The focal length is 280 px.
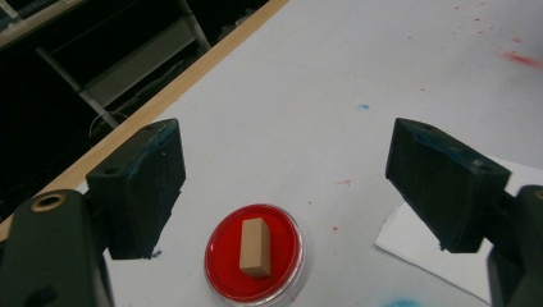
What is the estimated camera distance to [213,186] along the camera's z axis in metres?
0.286

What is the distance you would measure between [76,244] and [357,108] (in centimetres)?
28.0

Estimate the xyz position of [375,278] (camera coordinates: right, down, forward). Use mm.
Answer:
(70, 84, 186)

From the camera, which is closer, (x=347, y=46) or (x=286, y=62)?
(x=347, y=46)

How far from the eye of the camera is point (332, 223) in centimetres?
22.1

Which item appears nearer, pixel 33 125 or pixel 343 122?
pixel 343 122

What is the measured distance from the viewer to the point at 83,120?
1.487 m

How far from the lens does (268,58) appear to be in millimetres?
417

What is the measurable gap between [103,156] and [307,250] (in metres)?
0.354

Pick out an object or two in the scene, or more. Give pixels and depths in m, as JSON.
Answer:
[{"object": "small wooden stamp block", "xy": [255, 246], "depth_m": 0.187}]

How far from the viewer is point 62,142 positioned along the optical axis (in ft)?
4.795

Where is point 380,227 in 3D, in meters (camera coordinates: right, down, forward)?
(0.081, 0.055, 0.207)

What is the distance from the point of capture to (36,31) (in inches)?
36.06

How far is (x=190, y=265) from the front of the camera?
0.235 metres

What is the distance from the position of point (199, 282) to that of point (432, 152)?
0.204m

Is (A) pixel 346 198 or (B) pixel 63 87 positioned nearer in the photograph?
(A) pixel 346 198

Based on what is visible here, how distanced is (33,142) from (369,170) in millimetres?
1712

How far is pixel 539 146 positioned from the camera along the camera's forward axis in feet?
0.679
